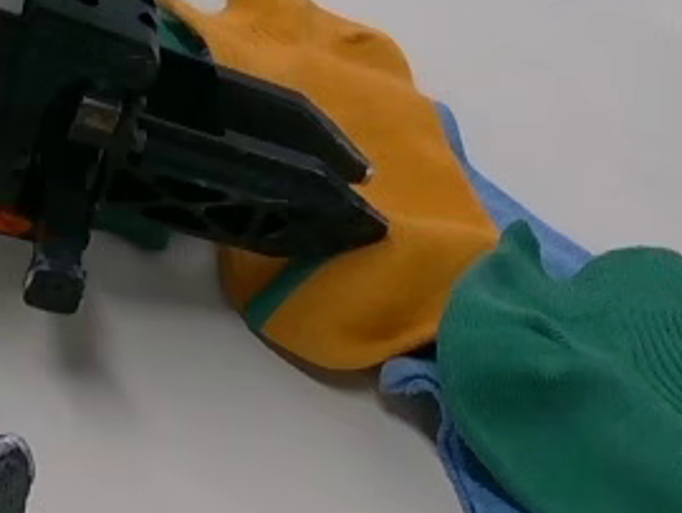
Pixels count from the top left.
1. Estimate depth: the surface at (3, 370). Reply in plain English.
Its depth is about 22.3 centimetres.
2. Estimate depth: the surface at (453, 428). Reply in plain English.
Its depth is about 23.5 centimetres.
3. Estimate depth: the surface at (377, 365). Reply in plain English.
Its depth is about 25.7 centimetres.
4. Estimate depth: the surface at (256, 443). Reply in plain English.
Its depth is about 22.5 centimetres.
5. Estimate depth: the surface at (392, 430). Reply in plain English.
Its depth is about 24.0 centimetres.
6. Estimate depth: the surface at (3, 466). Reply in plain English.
Its depth is about 8.9 centimetres.
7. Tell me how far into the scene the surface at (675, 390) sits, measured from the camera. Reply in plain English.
Its depth is about 24.3 centimetres.
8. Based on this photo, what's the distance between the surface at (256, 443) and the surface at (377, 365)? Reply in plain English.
They're about 4.6 centimetres apart.
